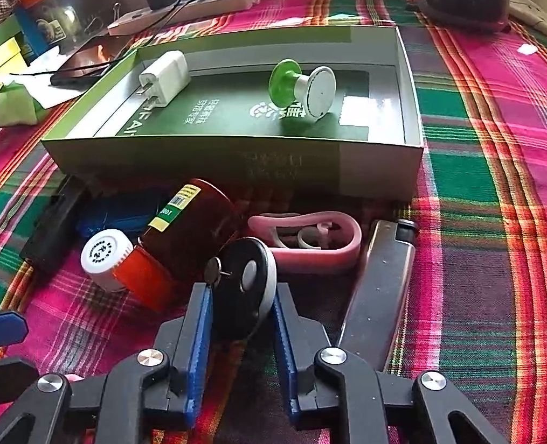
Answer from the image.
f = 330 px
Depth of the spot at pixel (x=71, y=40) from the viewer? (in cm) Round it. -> 51cm.
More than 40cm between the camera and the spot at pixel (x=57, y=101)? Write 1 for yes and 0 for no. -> 0
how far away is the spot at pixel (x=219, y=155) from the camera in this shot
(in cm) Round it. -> 16cm.
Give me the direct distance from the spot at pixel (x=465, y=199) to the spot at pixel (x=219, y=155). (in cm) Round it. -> 13cm.
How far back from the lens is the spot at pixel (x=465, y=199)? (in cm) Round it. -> 15cm.
